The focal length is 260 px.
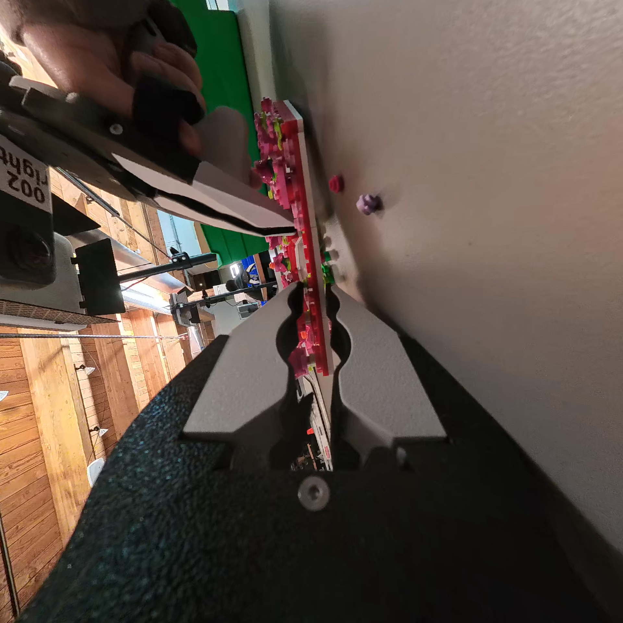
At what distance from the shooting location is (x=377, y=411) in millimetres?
69

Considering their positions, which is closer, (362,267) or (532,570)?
(532,570)

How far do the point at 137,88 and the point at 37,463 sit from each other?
4.130 m

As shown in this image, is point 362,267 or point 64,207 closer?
point 362,267

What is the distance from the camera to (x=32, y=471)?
264.5cm

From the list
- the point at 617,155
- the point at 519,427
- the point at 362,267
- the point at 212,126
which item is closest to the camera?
the point at 617,155

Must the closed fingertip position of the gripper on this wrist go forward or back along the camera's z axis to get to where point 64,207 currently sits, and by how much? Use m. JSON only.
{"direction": "forward", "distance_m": 0.340}

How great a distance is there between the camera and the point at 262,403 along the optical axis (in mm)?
71

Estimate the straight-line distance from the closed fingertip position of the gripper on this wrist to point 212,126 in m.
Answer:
0.111

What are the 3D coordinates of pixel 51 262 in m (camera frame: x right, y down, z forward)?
(-0.165, -0.031, 0.166)

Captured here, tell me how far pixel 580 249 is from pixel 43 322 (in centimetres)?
66.1

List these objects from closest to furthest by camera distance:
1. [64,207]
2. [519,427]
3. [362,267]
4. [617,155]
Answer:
[617,155] → [519,427] → [362,267] → [64,207]

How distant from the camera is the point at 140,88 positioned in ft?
0.424

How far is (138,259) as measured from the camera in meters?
4.067

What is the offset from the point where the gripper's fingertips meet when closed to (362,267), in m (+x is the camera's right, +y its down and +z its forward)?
(0.024, -0.006, -0.027)

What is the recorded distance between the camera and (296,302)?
127 millimetres

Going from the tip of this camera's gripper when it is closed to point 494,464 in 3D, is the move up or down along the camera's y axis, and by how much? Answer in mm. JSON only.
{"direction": "down", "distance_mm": 49}

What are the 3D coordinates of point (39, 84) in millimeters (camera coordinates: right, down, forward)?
(-131, -109, 126)

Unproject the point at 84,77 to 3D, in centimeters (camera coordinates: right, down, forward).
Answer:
(-11.0, -11.4, 12.7)

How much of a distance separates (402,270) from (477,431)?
0.173 feet

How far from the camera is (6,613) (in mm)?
2132

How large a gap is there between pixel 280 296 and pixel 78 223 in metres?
0.653

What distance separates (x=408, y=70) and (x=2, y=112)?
7.29 inches

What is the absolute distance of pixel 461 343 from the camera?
7.3cm

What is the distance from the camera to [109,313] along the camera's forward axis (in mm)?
565

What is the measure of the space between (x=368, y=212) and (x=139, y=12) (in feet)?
0.594

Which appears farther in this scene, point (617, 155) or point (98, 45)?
point (98, 45)
